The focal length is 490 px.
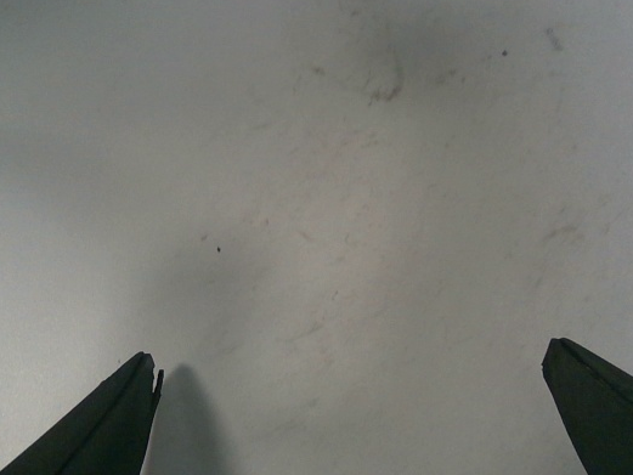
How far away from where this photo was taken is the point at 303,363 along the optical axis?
107mm

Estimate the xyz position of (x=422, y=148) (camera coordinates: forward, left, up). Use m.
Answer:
(0.133, -0.028, 0.024)

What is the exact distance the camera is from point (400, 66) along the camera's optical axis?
0.143 meters

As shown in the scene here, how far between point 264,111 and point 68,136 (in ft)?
0.173

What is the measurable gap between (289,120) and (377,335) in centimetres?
6.2

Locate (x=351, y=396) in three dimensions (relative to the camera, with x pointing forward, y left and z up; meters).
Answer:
(0.105, -0.008, -0.035)

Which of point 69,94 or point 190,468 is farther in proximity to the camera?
point 69,94

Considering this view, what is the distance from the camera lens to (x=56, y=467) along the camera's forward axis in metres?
0.064

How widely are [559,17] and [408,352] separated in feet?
0.396

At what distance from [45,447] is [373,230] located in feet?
0.272

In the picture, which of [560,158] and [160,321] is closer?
[160,321]

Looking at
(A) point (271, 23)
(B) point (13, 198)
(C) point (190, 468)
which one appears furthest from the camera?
(A) point (271, 23)

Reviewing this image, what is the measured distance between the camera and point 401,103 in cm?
13.8

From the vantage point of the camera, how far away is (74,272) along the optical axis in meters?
0.110

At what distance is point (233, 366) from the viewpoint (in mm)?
105

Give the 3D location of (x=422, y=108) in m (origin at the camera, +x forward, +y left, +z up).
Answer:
(0.138, -0.030, 0.036)

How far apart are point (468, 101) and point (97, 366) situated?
0.119 meters

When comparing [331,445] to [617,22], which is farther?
[617,22]

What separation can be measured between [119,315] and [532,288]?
0.099 metres

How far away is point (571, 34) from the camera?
156 mm

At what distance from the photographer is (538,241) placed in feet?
0.419

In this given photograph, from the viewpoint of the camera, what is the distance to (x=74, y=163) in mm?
122

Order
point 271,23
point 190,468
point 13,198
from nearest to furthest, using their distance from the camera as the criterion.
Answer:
point 190,468 < point 13,198 < point 271,23
